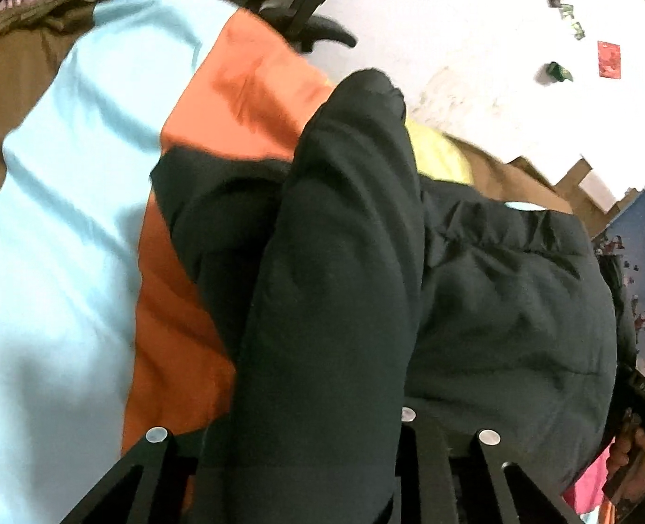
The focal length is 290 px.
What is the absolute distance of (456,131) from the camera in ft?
5.690

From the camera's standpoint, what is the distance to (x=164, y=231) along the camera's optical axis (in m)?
0.216

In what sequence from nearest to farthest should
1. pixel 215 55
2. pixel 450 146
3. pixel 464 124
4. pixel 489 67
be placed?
pixel 215 55 < pixel 450 146 < pixel 489 67 < pixel 464 124

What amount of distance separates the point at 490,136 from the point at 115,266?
2292 mm

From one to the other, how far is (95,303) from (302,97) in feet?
1.007

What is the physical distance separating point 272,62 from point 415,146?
0.736 ft

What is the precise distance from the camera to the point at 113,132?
0.217 m

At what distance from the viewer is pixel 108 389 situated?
0.145 meters

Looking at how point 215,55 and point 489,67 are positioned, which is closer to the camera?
point 215,55

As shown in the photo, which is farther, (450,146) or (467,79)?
(467,79)

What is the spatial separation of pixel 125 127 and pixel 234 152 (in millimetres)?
128

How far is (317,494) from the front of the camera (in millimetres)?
42

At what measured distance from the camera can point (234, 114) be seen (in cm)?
28.7

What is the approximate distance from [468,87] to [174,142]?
76.69 inches

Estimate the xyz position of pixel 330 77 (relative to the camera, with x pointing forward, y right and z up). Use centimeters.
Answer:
(151.1, 4.6, 115.9)

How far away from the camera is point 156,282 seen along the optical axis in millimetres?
197

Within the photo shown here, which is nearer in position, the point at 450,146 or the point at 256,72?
the point at 256,72

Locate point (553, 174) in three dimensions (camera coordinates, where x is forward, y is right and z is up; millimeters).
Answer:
(1831, 2055, 836)

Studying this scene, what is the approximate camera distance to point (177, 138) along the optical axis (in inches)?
9.65

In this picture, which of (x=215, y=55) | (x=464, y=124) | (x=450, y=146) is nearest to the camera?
(x=215, y=55)

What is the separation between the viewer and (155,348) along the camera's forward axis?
0.177 metres

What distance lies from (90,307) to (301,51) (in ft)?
4.892

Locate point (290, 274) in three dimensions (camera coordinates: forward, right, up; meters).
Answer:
(0.080, -0.009, -0.003)
